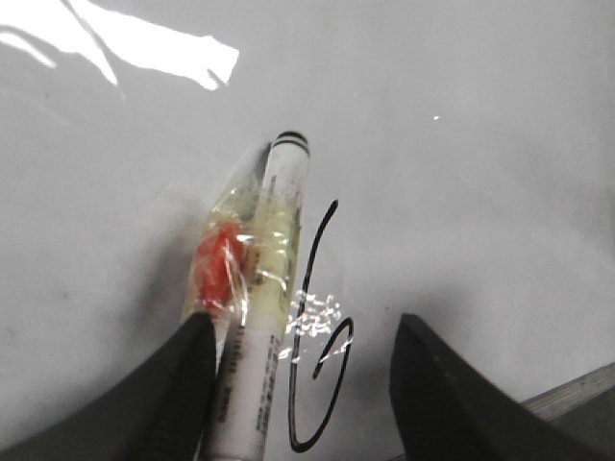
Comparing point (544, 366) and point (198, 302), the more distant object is point (544, 366).
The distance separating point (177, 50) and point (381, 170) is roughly 11.4cm.
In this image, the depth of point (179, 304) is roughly 15.4cm.
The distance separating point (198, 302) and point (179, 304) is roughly 3.6cm.
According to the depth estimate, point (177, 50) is 15.5cm from the camera.
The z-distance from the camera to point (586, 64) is 43.4cm.
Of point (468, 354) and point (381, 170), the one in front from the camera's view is point (381, 170).
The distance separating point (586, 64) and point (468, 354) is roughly 30.8cm.
